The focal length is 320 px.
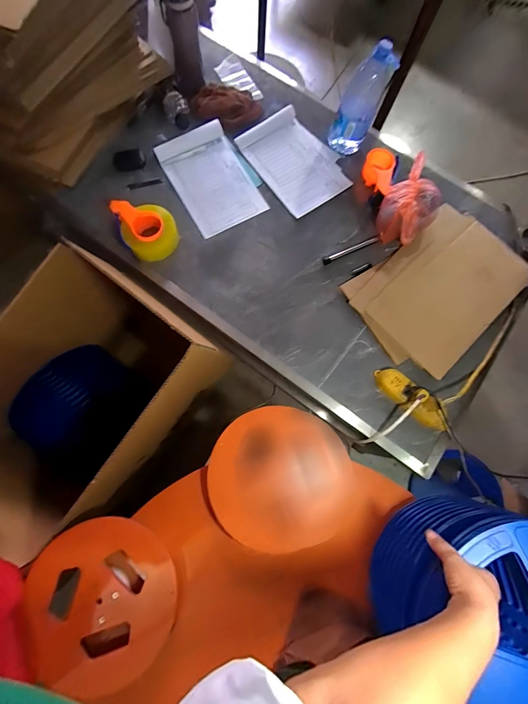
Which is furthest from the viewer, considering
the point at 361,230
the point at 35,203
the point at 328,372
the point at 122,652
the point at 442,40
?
the point at 442,40

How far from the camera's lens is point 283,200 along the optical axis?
904mm

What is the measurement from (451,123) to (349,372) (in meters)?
1.663

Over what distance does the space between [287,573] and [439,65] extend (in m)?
2.092

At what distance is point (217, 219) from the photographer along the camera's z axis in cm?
88.3

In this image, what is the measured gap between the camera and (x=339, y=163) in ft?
3.113

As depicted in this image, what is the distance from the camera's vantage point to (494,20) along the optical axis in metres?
1.297

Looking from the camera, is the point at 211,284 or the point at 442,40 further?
the point at 442,40

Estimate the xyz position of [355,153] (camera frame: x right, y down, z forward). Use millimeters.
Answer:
(269, -582, 943)

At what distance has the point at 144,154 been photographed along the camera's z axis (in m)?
0.891

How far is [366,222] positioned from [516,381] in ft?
3.286

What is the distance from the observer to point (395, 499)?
0.678 m

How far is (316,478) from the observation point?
0.648 metres

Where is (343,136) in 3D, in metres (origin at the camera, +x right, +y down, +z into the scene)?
(0.223, -0.607, 0.906)

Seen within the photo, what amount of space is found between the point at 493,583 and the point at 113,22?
4.311 feet

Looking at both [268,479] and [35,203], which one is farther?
[35,203]

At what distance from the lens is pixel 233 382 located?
116.9cm

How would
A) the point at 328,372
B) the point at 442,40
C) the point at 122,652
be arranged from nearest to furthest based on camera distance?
1. the point at 122,652
2. the point at 328,372
3. the point at 442,40

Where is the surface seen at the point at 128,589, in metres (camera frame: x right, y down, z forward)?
(-0.253, 0.443, 0.599)

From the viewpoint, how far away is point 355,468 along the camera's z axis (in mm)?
686

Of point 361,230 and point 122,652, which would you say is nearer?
point 122,652

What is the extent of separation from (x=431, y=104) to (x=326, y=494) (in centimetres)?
194.4

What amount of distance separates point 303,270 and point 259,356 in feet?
0.848
